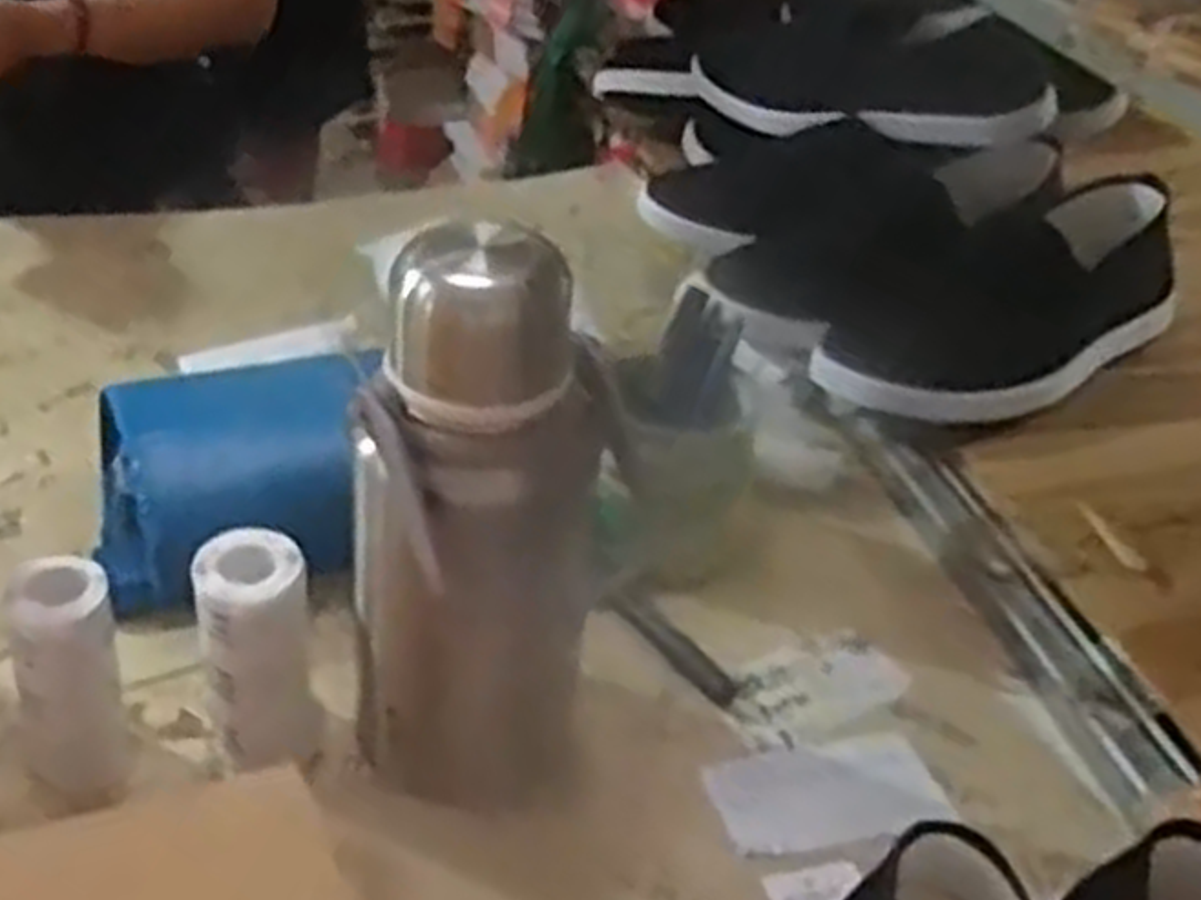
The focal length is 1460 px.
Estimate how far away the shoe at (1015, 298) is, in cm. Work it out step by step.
Edge pixels: (826, 392), (1169, 189)
Physical size across the view ~ 24.3 cm
Size in pixels = sqrt((1169 - 826)**2 + (392 - 189)**2) = 399 px
Distance from the camera = focal length * physical size / size in pixels = 1460 * 24.3 / 399 = 88.9 cm
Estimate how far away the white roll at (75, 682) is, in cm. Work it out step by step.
Edge pixels: (51, 556), (87, 808)
Physical size across the view ~ 10.8 cm
Size in pixels = sqrt((87 - 51)**2 + (808 - 556)**2) = 255 px
Distance from the camera = focal length * physical size / size in pixels = 1460 * 10.8 / 255 = 61.8 cm
